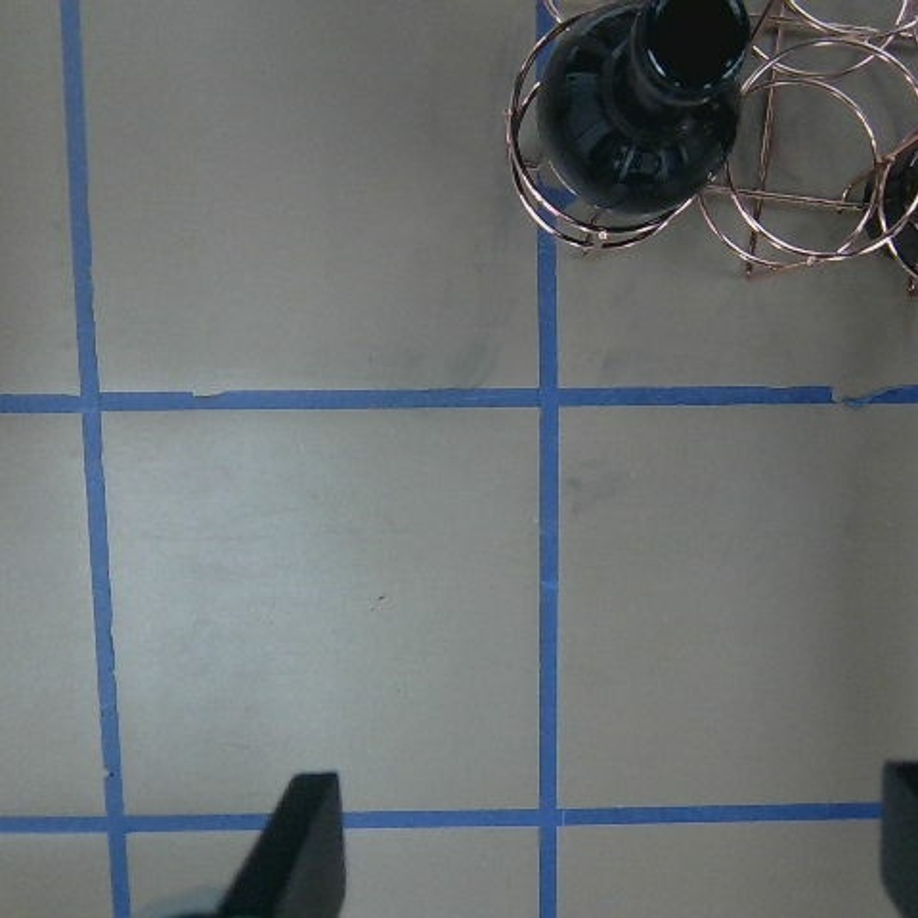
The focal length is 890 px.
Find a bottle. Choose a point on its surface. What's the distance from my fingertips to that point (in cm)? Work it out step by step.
Where the fingertips would meet: at (604, 779), depth ≈ 16.0 cm
Bottle: at (674, 119), depth ≈ 27.1 cm
Ahead = object depth - fingertip depth = 27.1 - 16.0 = 11.1 cm
Right of the fingertips ≈ 2.9 cm
Down from the fingertips ≈ -16.1 cm
Distance = sqrt(ahead^2 + right^2 + down^2) = sqrt(11.1^2 + 2.9^2 + (-16.1)^2) = 19.8 cm
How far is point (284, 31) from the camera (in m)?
0.456
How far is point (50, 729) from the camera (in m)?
0.493
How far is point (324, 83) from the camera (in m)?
0.459
